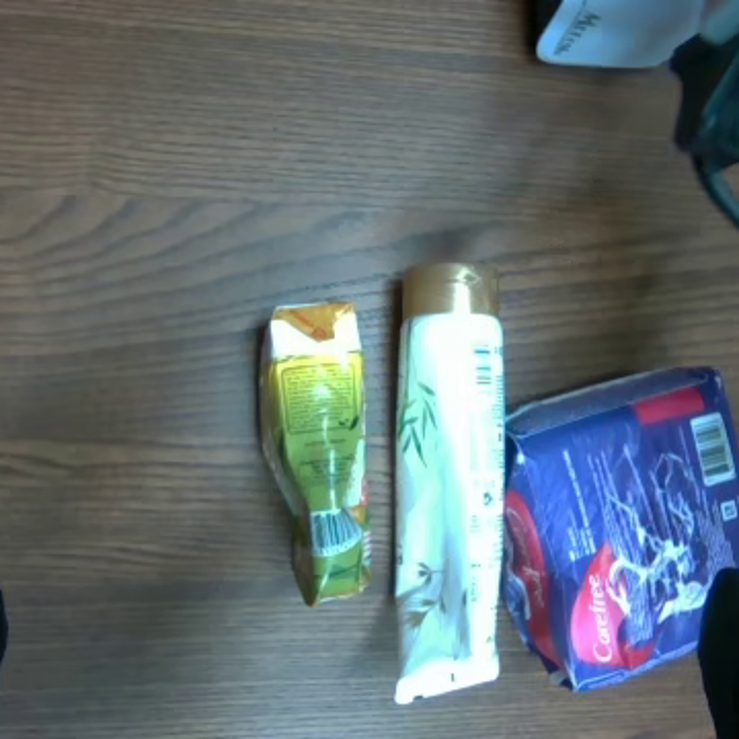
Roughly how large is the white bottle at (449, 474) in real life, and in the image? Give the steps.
Physical span ≈ 19.6 cm
Edges: (449, 263), (449, 690)
Apparent span = 690 - 263 = 427 px
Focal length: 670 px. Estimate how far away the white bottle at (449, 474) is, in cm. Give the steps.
Depth = focal length · physical span / apparent span = 670 · 19.6 / 427 = 30.8 cm
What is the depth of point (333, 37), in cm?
35.8
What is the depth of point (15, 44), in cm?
33.1
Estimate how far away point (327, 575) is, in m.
0.281
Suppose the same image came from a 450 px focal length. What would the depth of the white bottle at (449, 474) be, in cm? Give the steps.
Depth = focal length · physical span / apparent span = 450 · 19.6 / 427 = 20.7 cm
